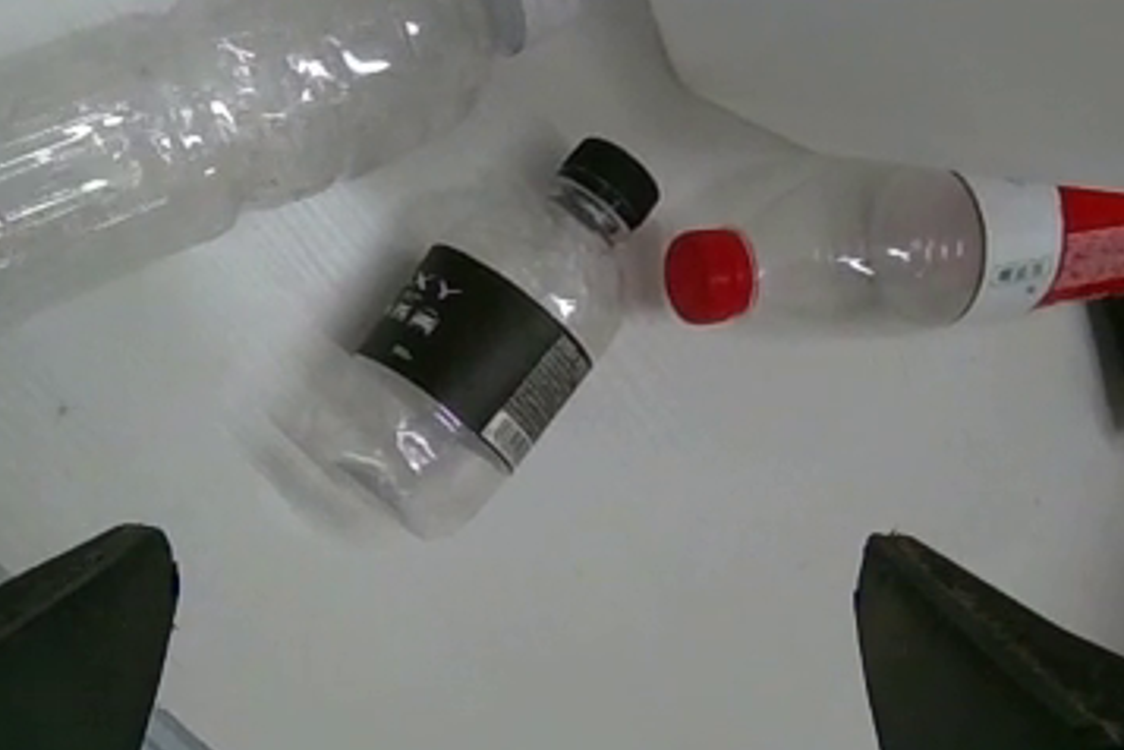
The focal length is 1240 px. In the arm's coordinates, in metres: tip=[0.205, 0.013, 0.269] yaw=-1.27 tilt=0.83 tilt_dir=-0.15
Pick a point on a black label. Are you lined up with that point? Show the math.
Black label: at (461, 335)
Going straight down, the gripper lands at: (175, 346)
Gap right in the image ≈ 0.073 m
Gap up in the image ≈ 0.006 m
Image right, in the arm's axes = (cos(yaw), sin(yaw)) = (cos(-1.27), sin(-1.27)) = (0.296, -0.955)
Image up, in the arm's axes = (-sin(yaw), cos(yaw)) = (0.955, 0.296)
Move = gap right · image right + gap up · image up = 0.073 · (0.296, -0.955) + 0.006 · (0.955, 0.296) = (0.027, -0.068) m
Target = tip + move = (0.205, 0.013) + (0.027, -0.068) = (0.232, -0.055) m
Distance to move = √(0.027² + (-0.068)²) = 0.073 m
Lined up (within 0.02 m)? 0.073 ≥ 0.02, so no
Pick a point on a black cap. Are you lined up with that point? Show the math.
Black cap: at (599, 168)
Going straight down, the gripper lands at: (175, 346)
Gap right in the image ≈ 0.126 m
Gap up in the image ≈ 0.055 m
Image right, in the arm's axes = (cos(yaw), sin(yaw)) = (cos(-1.27), sin(-1.27)) = (0.296, -0.955)
Image up, in the arm's axes = (-sin(yaw), cos(yaw)) = (0.955, 0.296)
Move = gap right · image right + gap up · image up = 0.126 · (0.296, -0.955) + 0.055 · (0.955, 0.296) = (0.090, -0.104) m
Target = tip + move = (0.205, 0.013) + (0.090, -0.104) = (0.295, -0.091) m
Distance to move = √(0.090² + (-0.104)²) = 0.138 m
Lined up (within 0.02 m)? 0.138 ≥ 0.02, so no
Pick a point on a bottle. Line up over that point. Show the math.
Bottle: at (420, 420)
Going straight down, the gripper lands at: (175, 346)
Gap right in the image ≈ 0.060 m
Gap up in the image ≈ -0.019 m
Image right, in the arm's axes = (cos(yaw), sin(yaw)) = (cos(-1.27), sin(-1.27)) = (0.296, -0.955)
Image up, in the arm's axes = (-sin(yaw), cos(yaw)) = (0.955, 0.296)
Move = gap right · image right + gap up · image up = 0.060 · (0.296, -0.955) + (-0.019) · (0.955, 0.296) = (0.000, -0.063) m
Target = tip + move = (0.205, 0.013) + (0.000, -0.063) = (0.205, -0.050) m
Distance to move = √(0.000² + (-0.063)²) = 0.063 m
Lined up already (within 0.02 m)? 0.063 ≥ 0.02, so no
